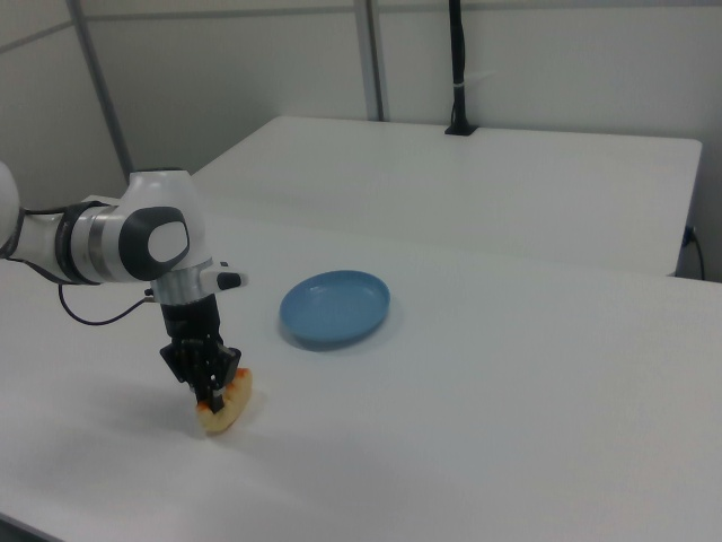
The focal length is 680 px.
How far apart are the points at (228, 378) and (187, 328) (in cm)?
10.3
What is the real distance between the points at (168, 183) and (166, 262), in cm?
10.8
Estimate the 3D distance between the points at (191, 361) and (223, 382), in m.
0.059
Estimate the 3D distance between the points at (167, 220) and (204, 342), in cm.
20.2
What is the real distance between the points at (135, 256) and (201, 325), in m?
0.169
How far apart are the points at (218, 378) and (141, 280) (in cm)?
20.7
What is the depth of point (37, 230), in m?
0.820
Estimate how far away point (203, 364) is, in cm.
96.9
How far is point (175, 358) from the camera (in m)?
1.010
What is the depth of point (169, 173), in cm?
88.0
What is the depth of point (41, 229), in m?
0.826
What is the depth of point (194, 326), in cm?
94.0
